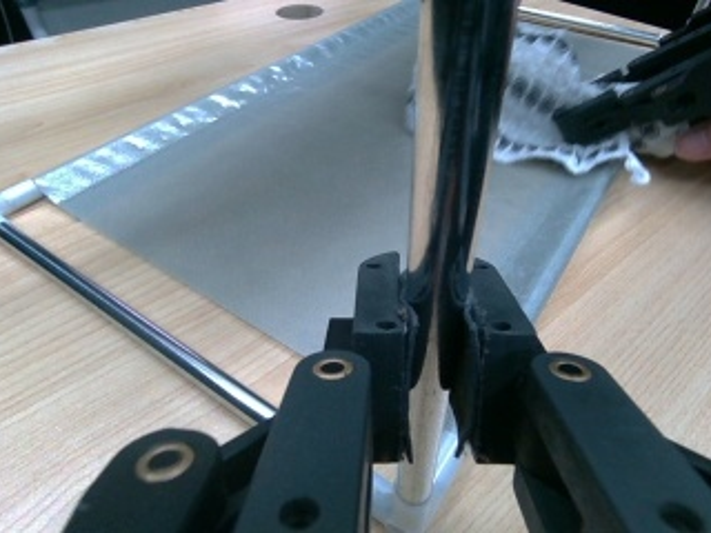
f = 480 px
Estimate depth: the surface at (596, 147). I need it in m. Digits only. 0.284
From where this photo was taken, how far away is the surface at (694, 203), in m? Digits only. 0.266
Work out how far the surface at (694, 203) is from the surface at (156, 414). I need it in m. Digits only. 0.295
